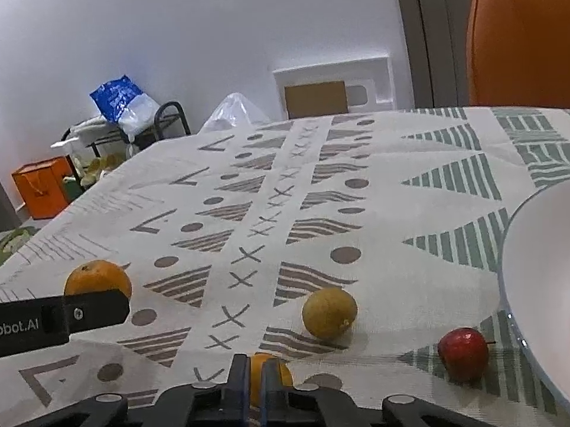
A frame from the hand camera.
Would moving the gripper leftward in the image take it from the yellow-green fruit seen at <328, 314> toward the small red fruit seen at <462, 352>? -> no
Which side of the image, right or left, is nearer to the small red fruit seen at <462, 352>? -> right
